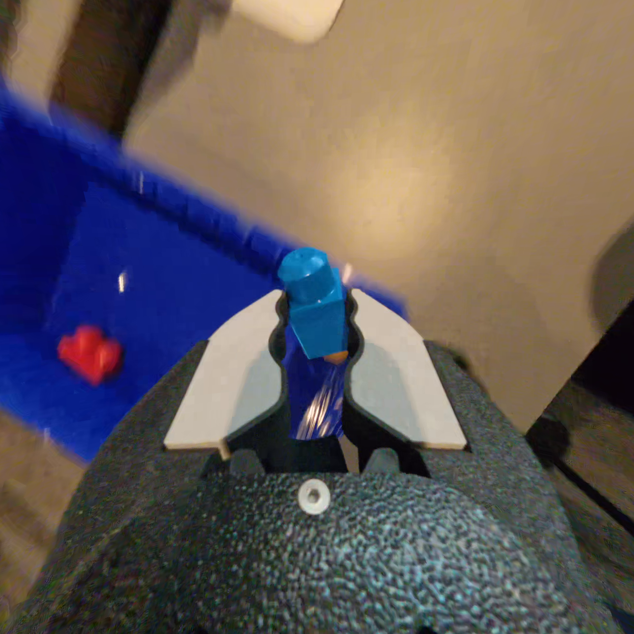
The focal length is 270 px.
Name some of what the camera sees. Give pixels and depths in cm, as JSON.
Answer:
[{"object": "red block", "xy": [90, 353], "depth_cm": 33.0}, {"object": "blue bin", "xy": [147, 274], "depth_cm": 33.8}, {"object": "light blue one-stud block", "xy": [315, 310], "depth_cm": 13.4}]

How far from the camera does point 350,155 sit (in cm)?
28.9

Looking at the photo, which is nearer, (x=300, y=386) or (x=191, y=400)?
(x=191, y=400)

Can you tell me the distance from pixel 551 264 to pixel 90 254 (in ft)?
1.78

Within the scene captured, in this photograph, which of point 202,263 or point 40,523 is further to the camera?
point 40,523

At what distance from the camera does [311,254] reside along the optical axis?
0.423ft

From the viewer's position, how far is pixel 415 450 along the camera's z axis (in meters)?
0.06

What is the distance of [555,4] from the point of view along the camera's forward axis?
0.25 metres

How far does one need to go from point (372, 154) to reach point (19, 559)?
2.56 m

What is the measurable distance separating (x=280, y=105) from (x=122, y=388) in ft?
1.29

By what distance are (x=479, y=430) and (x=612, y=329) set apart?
386mm

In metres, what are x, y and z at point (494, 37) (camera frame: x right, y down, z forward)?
(0.172, -0.271, 0.257)

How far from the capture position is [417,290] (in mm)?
296

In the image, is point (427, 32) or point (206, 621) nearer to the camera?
point (206, 621)

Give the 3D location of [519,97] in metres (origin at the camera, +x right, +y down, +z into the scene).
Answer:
(0.199, -0.215, 0.261)

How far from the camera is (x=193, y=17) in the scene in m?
0.29

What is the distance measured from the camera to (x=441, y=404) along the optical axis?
74 mm

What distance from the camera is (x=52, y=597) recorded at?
40mm
